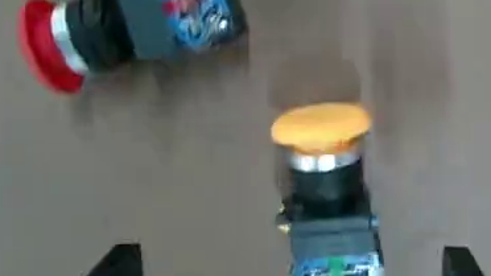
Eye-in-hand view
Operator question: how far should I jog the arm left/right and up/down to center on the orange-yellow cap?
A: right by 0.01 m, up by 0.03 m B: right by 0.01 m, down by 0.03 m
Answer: A
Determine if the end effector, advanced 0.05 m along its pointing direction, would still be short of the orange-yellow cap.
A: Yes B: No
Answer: B
